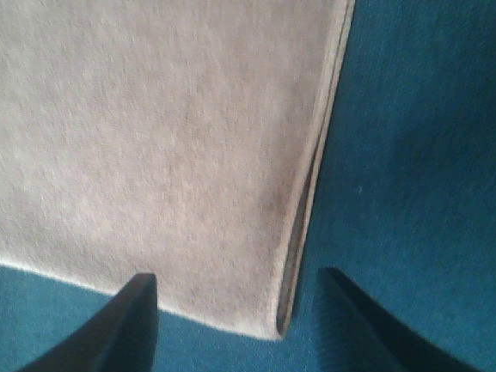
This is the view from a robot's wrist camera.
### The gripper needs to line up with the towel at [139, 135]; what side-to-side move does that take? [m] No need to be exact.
Left 0.04m

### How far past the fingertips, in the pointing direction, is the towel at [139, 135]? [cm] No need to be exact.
Approximately 9cm

